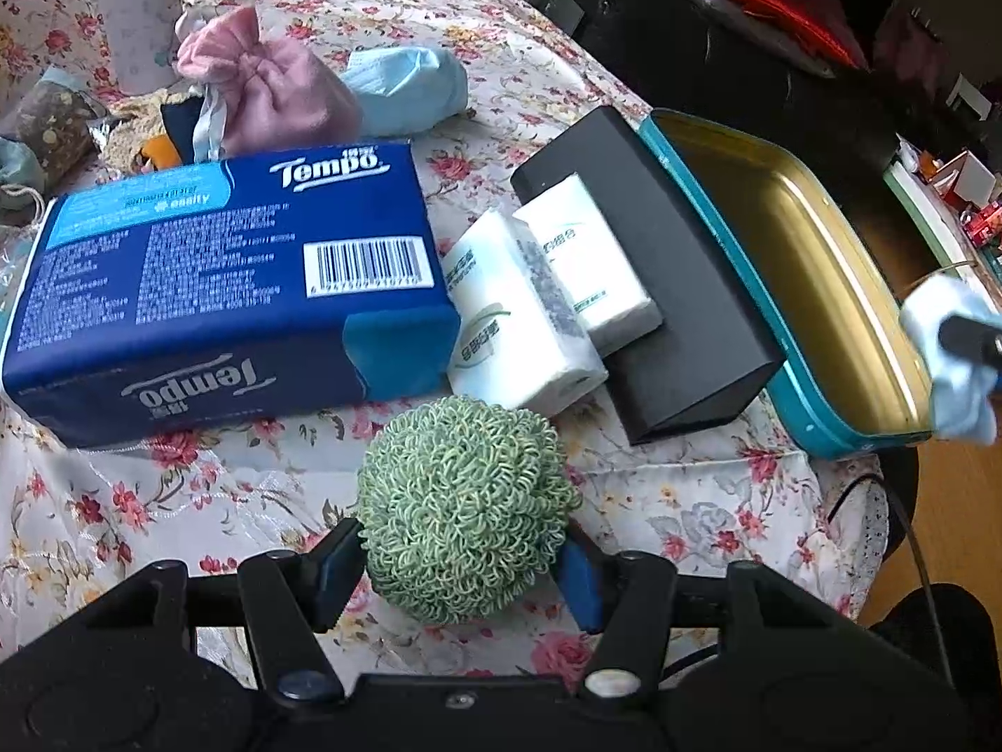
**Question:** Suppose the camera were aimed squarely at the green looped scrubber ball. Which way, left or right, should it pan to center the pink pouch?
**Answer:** left

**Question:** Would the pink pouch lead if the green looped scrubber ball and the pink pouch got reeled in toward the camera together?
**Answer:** no

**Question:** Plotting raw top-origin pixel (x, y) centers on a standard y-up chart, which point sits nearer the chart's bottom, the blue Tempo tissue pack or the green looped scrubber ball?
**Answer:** the blue Tempo tissue pack

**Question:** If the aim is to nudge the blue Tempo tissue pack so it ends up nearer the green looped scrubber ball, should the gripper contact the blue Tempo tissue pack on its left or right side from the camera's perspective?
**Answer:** left

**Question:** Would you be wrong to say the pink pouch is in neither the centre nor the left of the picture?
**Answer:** yes

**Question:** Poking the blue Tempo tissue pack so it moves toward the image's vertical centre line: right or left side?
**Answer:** left

